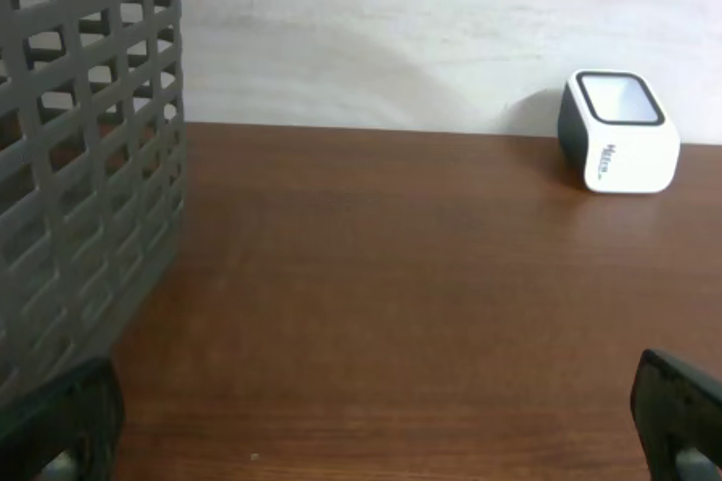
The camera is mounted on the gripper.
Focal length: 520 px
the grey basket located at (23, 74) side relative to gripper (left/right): Left
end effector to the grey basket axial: 0.123m
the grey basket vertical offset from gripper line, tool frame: 0.028m up
